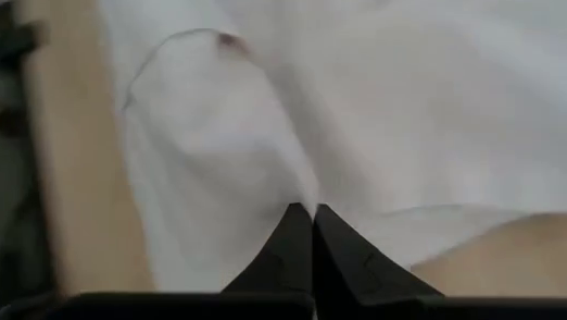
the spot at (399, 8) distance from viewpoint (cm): 24.0
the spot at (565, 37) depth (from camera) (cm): 21.8
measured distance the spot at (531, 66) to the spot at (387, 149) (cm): 9.9
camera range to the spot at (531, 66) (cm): 21.5
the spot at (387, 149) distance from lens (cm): 22.5
